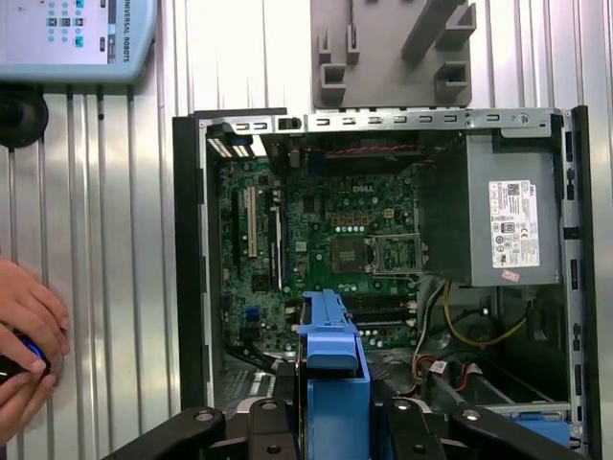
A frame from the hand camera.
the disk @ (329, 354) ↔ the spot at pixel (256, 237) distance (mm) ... 345
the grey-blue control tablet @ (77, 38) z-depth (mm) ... 467
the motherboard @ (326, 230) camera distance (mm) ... 478
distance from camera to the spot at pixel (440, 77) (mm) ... 482
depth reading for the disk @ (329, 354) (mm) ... 132
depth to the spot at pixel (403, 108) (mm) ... 499
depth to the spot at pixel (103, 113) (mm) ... 500
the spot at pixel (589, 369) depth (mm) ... 324
